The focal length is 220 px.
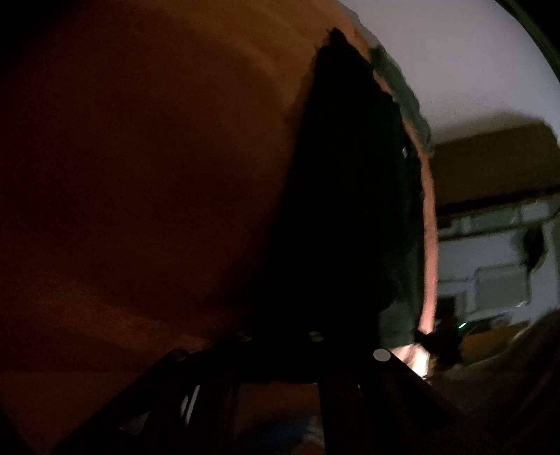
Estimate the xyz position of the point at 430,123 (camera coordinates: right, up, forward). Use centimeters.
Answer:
(105.4, 78.0, 106.1)

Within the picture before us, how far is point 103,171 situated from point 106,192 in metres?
0.013

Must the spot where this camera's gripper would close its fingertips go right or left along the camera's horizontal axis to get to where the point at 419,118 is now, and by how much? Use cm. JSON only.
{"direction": "right", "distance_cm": 66.5}

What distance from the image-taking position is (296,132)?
0.207 meters

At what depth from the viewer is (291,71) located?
0.213 metres

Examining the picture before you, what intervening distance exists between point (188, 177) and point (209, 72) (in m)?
0.098

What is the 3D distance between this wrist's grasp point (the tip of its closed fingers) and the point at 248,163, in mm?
100

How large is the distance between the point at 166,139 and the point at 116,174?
4.0 centimetres

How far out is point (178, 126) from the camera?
0.399 feet

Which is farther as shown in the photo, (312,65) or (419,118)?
(419,118)

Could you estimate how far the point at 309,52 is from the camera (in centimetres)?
25.4

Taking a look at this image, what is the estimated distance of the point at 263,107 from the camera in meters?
0.176

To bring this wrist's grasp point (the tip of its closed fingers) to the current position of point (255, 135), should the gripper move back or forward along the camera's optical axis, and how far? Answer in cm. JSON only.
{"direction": "forward", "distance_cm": 3.8}

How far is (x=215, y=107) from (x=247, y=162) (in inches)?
2.11

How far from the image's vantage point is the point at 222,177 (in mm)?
147

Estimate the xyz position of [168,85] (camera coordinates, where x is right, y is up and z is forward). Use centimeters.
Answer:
(-7.9, 10.9, 11.3)

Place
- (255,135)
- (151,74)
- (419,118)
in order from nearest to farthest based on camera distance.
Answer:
(151,74), (255,135), (419,118)

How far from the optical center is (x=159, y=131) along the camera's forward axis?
0.113 metres

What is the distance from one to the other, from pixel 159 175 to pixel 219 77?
10.4cm

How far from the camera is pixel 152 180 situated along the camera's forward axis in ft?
0.369

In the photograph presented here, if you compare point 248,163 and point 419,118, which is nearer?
point 248,163

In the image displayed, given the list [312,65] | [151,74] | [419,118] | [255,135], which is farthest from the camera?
[419,118]

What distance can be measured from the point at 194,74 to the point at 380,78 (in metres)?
0.743

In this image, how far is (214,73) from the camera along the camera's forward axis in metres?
0.139

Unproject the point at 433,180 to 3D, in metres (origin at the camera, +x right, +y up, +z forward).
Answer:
(1.150, 0.411, 1.250)

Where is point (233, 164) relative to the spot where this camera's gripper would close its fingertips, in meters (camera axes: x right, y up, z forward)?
(-0.033, 0.088, 0.023)

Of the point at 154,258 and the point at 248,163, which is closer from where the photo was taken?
the point at 154,258
